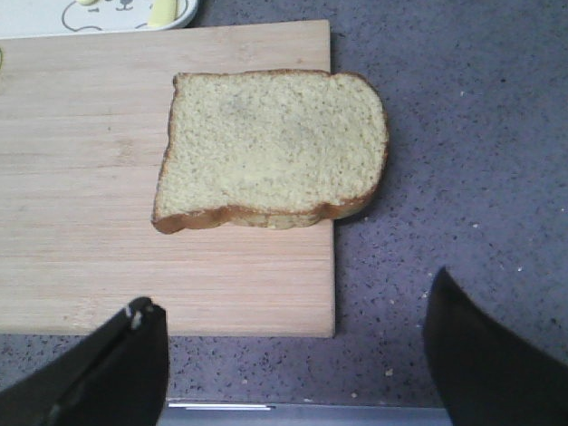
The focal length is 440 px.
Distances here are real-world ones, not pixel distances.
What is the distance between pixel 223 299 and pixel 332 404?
0.266ft

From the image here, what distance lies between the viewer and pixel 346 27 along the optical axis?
36.2 cm

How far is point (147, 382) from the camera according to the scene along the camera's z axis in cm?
10.4

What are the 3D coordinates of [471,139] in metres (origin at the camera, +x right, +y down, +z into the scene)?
(0.127, -0.050, 0.303)

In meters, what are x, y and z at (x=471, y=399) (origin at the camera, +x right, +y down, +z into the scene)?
(0.038, 0.037, 0.091)

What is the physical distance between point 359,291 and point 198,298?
3.70 inches

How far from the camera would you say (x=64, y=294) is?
267mm

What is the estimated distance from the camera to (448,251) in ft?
0.89

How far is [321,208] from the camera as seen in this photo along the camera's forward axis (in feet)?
0.84

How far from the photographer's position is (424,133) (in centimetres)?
30.9

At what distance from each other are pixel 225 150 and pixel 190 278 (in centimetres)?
8.3

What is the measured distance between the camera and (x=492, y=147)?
298 mm

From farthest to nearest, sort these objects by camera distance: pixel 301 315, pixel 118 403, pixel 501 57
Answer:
1. pixel 501 57
2. pixel 301 315
3. pixel 118 403

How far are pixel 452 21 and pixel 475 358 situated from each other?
33.3 centimetres

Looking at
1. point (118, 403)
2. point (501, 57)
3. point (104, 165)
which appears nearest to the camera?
point (118, 403)

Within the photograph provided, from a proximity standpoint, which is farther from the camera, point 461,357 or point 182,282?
point 182,282

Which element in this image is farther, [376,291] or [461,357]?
[376,291]

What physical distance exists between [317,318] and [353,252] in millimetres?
53

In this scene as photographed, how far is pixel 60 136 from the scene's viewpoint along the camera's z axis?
0.32 m

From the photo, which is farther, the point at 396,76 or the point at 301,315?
the point at 396,76

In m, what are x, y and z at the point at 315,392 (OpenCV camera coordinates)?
(0.017, 0.096, 0.244)

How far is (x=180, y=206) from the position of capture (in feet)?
0.87

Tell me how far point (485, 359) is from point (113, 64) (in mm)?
342
